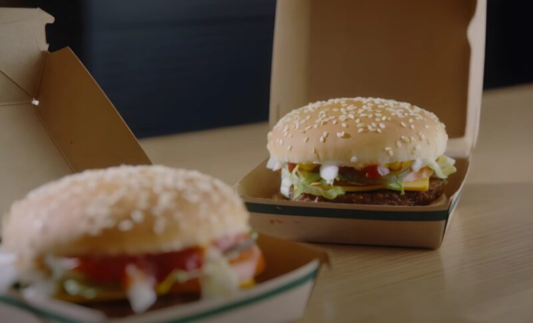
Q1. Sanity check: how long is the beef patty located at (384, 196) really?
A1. 8.4 cm

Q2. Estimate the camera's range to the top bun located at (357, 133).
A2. 63.2 cm

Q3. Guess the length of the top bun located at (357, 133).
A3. 10.0 cm

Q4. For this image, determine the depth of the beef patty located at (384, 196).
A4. 65.1 cm

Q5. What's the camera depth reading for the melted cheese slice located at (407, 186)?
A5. 65.5 cm

